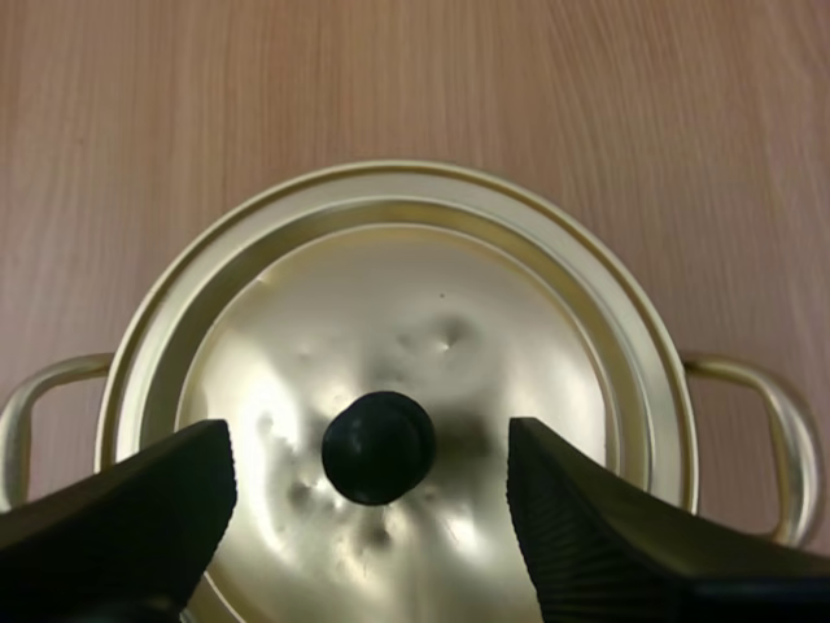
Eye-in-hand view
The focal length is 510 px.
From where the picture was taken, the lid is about 15.7 cm away.
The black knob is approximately 3.1 cm in width.
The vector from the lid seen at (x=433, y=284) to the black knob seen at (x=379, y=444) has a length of 5.3 cm.
